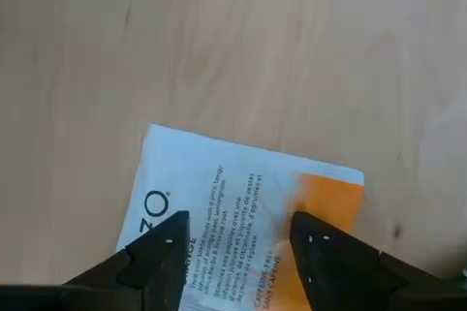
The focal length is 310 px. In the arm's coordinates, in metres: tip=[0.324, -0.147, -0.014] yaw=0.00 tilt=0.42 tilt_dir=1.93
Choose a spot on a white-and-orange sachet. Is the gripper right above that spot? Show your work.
White-and-orange sachet: pixel (239, 246)
Where the gripper would land: (240, 229)
Offset right in the picture ≈ 0.000 m
Offset up in the picture ≈ -0.005 m
Picture right, in the arm's axes = (cos(yaw), sin(yaw)) = (cos(0.00), sin(0.00)) = (1.000, 0.000)
Picture up, in the arm's axes = (-sin(yaw), cos(yaw)) = (0.000, 1.000)
Move = offset right × picture right + offset up × picture up = 0.000 × (1.000, 0.000) + (-0.005) × (0.000, 1.000) = (0.000, -0.005) m
Target = tip + move = (0.324, -0.147) + (0.000, -0.005) = (0.324, -0.152) m
Length of the move = √(0.000² + (-0.005)²) = 0.005 m
Lined up (within 0.02 m)? 0.005 < 0.02, so yes
